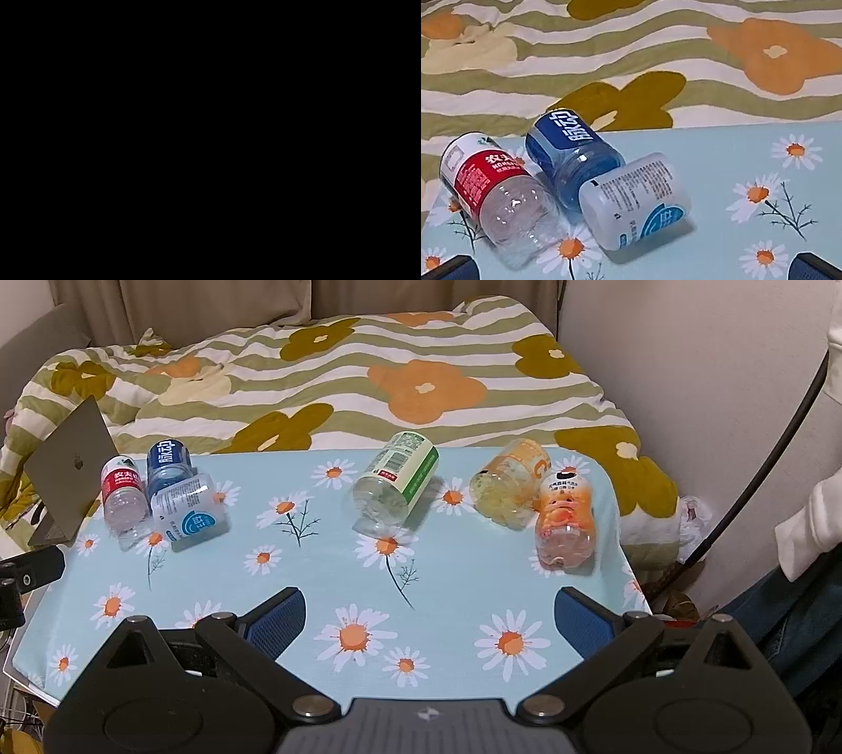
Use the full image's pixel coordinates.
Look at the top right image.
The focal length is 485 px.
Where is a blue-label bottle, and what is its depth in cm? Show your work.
Location: (575, 154)
Edges: (546, 178), (593, 128)
Apparent size = sqrt((593 - 546)^2 + (178 - 128)^2) = 69 px
Real size: about 5.8 cm
Depth = focal length * real size / apparent size = 485 * 5.8 / 69 = 40.8 cm
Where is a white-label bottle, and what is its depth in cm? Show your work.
Location: (637, 209)
Edges: (587, 225), (683, 185)
Apparent size = sqrt((683 - 587)^2 + (225 - 185)^2) = 104 px
Real size: about 7.9 cm
Depth = focal length * real size / apparent size = 485 * 7.9 / 104 = 36.8 cm
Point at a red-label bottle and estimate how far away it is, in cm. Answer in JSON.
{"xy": [498, 197], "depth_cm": 36.2}
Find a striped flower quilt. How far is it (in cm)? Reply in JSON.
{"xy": [644, 37], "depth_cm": 96.9}
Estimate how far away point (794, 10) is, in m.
1.054
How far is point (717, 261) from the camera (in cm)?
36.8
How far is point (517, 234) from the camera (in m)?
0.369
